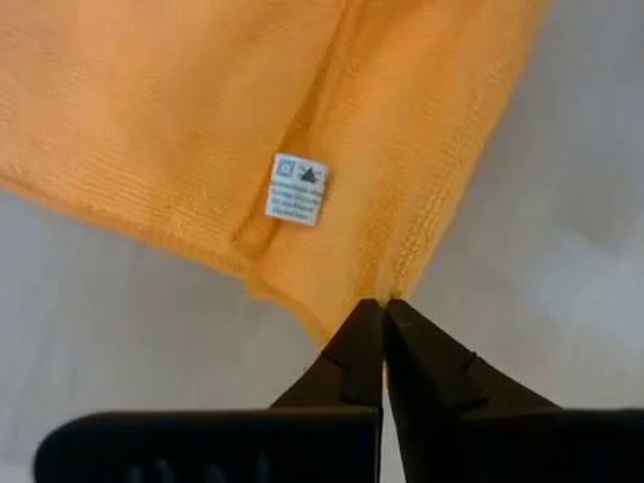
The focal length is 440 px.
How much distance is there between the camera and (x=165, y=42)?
0.448 ft

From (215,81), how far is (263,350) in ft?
0.31

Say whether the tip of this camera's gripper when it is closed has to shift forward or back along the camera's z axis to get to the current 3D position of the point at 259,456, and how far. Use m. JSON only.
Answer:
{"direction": "back", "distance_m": 0.074}

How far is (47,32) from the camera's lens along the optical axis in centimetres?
13.1

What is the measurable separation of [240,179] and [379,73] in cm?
5.6

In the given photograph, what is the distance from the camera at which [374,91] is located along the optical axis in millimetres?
136

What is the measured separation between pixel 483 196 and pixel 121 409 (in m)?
0.16

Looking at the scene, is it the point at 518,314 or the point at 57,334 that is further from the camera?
the point at 518,314

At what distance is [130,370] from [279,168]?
0.09m

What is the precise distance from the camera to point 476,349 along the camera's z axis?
0.596 ft

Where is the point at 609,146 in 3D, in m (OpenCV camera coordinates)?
(0.128, -0.042, 0.187)

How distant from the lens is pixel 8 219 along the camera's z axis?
0.448 feet

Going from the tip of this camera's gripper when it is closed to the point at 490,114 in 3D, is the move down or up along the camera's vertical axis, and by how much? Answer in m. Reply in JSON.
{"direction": "up", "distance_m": 0.057}

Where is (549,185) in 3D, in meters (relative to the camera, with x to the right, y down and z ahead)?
(0.097, -0.024, 0.181)

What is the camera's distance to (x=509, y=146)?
175mm

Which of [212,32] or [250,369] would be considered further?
[250,369]

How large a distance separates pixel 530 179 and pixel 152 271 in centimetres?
15.2

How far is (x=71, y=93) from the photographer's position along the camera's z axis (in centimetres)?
13.3

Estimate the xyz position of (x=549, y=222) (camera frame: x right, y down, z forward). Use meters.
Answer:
(0.098, -0.008, 0.183)

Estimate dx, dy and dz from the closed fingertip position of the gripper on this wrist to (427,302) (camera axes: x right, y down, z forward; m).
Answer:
(0.028, 0.004, 0.065)

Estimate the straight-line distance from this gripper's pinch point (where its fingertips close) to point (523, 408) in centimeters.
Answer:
5.5

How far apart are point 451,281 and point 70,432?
0.16 m

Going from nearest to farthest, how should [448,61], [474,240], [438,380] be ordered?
[438,380] < [448,61] < [474,240]

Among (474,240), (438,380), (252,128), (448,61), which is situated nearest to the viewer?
(438,380)

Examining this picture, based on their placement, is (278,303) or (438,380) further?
(278,303)

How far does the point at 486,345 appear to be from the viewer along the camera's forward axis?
18.2 centimetres

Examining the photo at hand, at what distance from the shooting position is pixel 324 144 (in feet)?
0.47
